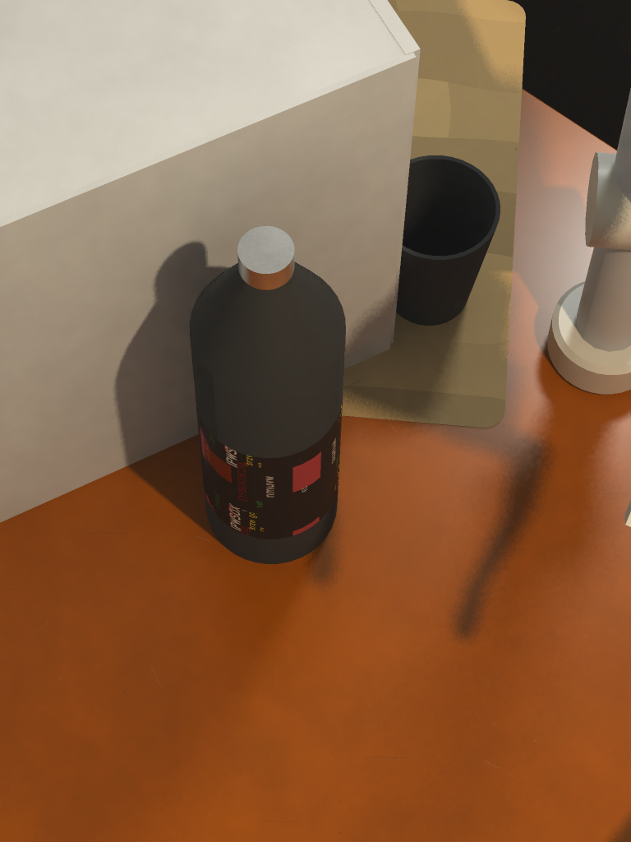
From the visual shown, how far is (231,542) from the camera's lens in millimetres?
1252

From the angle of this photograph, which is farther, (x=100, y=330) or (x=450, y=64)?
(x=450, y=64)

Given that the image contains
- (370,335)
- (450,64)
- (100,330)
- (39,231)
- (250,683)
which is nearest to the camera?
(39,231)

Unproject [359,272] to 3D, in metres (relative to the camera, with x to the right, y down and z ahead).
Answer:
(0.028, -0.095, 1.227)

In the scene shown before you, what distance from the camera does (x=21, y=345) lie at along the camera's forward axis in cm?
110.5

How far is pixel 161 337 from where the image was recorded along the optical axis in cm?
117.4

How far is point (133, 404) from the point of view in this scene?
1.227 metres

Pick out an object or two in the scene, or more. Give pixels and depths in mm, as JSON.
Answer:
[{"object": "bottle", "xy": [269, 400], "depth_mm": 1063}]

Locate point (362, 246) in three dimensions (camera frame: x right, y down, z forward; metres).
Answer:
(0.030, -0.109, 1.201)

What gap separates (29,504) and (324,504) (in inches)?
7.96

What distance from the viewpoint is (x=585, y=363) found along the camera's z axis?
4.255ft

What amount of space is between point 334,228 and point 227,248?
3.00 inches

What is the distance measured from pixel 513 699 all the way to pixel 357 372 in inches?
10.08

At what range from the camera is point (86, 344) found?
1.138 m

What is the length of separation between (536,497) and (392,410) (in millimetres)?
116

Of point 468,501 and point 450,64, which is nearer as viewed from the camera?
point 468,501

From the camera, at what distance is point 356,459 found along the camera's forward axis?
4.261ft

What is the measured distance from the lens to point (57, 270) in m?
1.060
